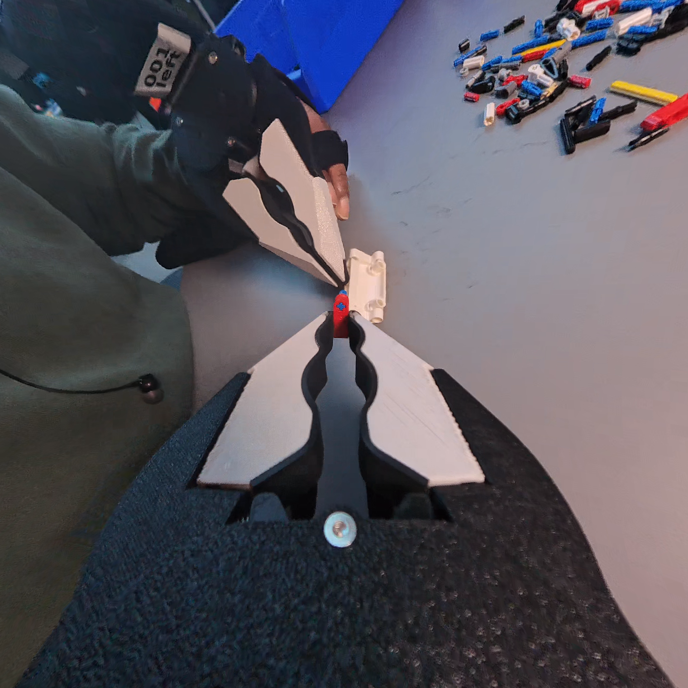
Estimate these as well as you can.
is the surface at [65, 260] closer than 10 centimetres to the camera no
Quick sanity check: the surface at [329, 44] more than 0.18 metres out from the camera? yes
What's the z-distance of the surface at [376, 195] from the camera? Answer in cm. The z-distance from the camera to the surface at [376, 195] is 25.0 centimetres.
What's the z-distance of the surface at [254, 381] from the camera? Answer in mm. The surface at [254, 381] lies at roughly 91 millimetres from the camera.
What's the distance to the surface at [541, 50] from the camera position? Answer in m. The surface at [541, 50] sits 0.224 metres from the camera.
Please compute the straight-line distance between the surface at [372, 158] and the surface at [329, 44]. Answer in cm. distance from the surface at [372, 158] to the surface at [329, 44] is roughly 18.0 centimetres
